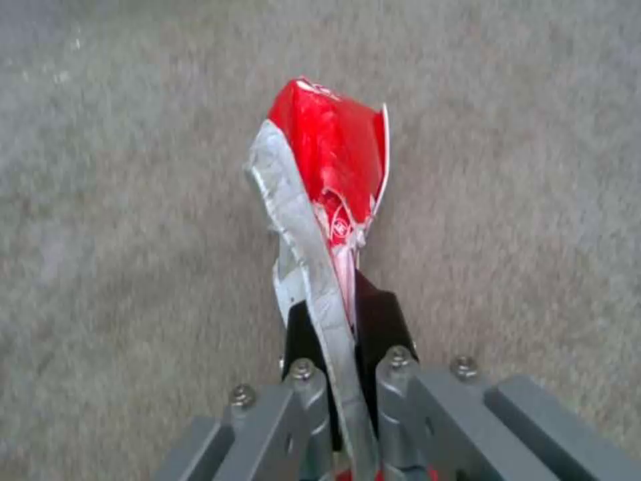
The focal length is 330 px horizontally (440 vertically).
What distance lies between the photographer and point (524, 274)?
0.173 meters

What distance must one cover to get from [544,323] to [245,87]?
0.641 ft

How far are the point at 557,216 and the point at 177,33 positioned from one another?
250 mm

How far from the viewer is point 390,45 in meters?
0.221

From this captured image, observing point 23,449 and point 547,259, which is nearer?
point 23,449

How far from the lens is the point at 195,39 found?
0.216m

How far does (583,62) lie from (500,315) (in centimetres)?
15.8

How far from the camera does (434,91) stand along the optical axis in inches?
8.24

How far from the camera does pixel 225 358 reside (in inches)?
6.09

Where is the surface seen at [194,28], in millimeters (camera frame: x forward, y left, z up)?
(219, 85, 105)

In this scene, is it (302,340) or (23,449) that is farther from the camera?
(23,449)

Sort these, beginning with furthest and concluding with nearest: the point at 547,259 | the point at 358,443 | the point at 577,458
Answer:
the point at 547,259 → the point at 358,443 → the point at 577,458

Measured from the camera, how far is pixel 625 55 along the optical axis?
8.88 inches

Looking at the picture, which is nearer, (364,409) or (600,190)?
(364,409)

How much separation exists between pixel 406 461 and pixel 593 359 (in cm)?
13.7

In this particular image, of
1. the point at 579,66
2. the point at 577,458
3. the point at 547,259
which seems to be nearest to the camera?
the point at 577,458

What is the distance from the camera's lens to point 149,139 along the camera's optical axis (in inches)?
7.51

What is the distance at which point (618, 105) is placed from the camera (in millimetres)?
211

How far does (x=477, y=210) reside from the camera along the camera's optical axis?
0.184 m

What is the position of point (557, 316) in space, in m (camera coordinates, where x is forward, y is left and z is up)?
(0.167, -0.121, -0.031)

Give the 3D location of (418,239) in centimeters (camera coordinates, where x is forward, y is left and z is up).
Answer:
(17.7, -5.3, -0.1)

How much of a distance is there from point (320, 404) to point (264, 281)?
0.296 feet

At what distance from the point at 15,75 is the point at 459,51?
0.285m
